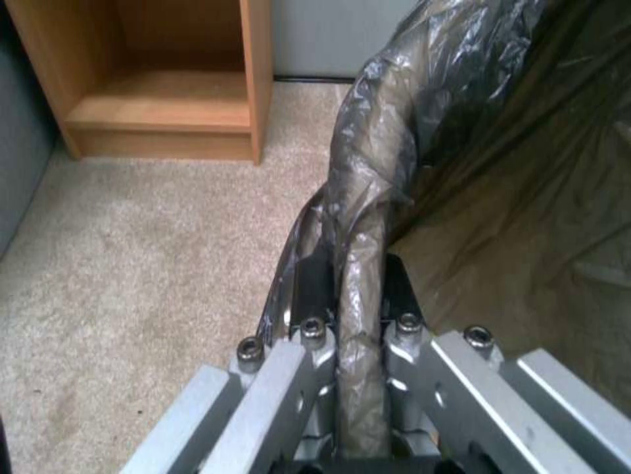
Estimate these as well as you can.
Is point (x=427, y=62) more than 2in from where the picture was taken? (Y/N)
Y
Along the viewing direction, how far away is point (x=68, y=73) (inches)? Just the number.
25.7
Say how far point (x=200, y=85) is from point (x=427, y=62). Answer in inches. Just the number.
29.2
How far does point (x=112, y=157) lie from the point of view of this shot (inches)? Just the number.
26.9
Less than 11in between the lens and point (x=346, y=228)? (Y/N)
Y
